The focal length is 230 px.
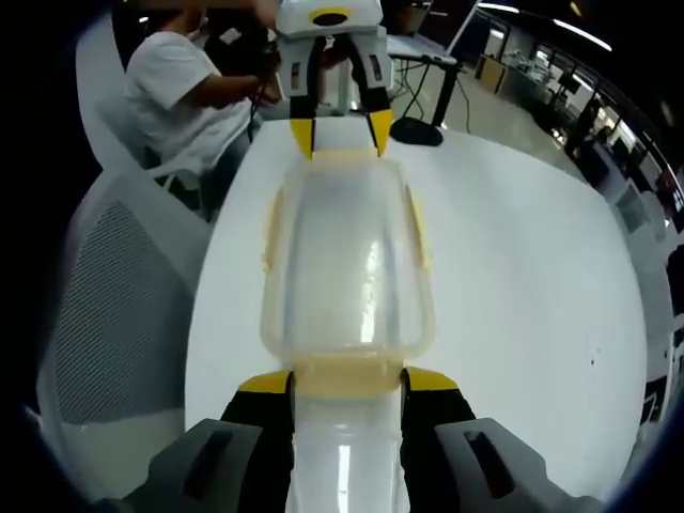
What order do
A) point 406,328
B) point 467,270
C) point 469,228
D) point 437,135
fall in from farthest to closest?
point 437,135 → point 469,228 → point 467,270 → point 406,328

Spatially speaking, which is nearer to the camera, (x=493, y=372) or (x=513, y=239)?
(x=493, y=372)

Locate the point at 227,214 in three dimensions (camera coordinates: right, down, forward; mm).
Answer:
(-158, -65, 271)

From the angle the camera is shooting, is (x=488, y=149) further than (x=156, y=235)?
Yes

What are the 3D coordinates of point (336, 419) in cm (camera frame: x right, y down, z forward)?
(-0.8, 14.4, 17.3)

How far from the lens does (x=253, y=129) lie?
604 mm

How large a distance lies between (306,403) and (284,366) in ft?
0.14

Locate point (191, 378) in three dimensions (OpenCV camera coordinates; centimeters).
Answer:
(-16.4, 12.5, 17.9)

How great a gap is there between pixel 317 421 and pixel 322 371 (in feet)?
0.34

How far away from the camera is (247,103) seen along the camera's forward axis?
0.59 metres

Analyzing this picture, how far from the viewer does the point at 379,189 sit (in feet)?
0.73

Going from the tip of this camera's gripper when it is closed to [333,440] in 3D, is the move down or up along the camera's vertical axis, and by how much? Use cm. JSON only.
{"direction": "down", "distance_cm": 11.0}

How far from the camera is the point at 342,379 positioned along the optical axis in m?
0.12

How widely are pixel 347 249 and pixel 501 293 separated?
0.655ft

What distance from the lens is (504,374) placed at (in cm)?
18.5

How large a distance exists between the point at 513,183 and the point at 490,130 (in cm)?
234.5

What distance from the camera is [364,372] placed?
0.12m

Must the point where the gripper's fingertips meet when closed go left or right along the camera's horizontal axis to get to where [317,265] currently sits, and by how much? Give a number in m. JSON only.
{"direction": "left", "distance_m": 0.034}

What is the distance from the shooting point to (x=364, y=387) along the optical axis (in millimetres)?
115

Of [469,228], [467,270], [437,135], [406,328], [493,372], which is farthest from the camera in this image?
[437,135]

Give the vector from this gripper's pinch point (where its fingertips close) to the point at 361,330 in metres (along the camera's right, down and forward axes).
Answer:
(0.002, -0.003, 0.040)

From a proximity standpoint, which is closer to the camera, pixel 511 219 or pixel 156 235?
pixel 156 235

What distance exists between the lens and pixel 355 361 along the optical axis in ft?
0.39

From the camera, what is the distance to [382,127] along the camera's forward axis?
178mm

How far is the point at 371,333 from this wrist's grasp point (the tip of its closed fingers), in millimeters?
40

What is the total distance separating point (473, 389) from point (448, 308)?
0.10 metres

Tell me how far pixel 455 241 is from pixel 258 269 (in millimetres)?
238
